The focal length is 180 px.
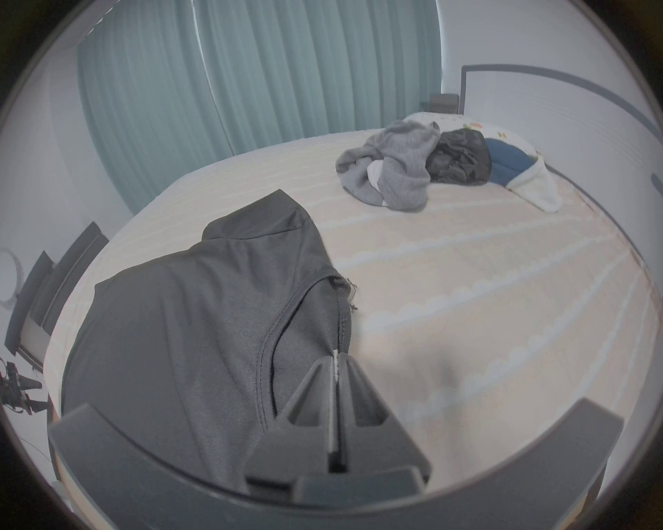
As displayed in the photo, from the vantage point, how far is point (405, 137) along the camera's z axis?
25.1cm

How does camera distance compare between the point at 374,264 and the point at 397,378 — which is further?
the point at 374,264

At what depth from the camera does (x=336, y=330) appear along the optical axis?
127mm

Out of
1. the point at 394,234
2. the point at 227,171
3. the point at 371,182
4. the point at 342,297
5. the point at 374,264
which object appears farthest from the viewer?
the point at 227,171

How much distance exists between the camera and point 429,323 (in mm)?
142

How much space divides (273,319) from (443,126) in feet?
2.952

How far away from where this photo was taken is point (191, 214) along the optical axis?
1.272 feet

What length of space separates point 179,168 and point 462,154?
6.689ft

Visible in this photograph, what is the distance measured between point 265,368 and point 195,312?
10.4cm

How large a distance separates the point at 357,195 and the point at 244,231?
0.184 meters

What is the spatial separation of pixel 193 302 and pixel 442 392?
249 mm

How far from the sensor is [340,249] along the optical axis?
21.6 cm

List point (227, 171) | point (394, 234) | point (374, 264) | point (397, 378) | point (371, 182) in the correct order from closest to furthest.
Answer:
1. point (397, 378)
2. point (374, 264)
3. point (394, 234)
4. point (371, 182)
5. point (227, 171)

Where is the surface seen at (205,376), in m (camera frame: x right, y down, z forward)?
(-0.108, 0.096, 0.118)

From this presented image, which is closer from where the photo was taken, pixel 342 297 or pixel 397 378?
pixel 397 378

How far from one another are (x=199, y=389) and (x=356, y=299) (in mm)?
165

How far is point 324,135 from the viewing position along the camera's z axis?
90.4cm

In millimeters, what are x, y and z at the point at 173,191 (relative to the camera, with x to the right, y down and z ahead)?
(-825, -387, 707)

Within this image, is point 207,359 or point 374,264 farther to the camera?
point 374,264

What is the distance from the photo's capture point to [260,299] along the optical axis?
16.4 centimetres

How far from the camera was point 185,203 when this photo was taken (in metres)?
0.483

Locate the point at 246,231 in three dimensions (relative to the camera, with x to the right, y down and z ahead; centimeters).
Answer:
(-12.1, -4.9, 23.9)

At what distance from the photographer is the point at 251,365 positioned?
0.124 m
